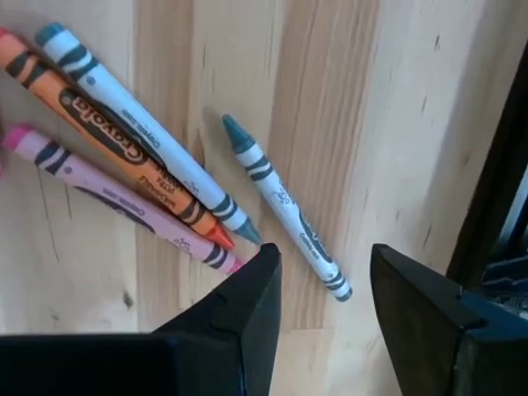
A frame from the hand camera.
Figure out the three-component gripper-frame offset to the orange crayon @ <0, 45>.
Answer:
Estimate: 0.089 meters to the left, 0.061 meters up and 0.006 meters forward.
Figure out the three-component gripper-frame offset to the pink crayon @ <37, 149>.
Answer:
Estimate: 0.088 meters to the left, 0.032 meters up and 0.008 meters forward.
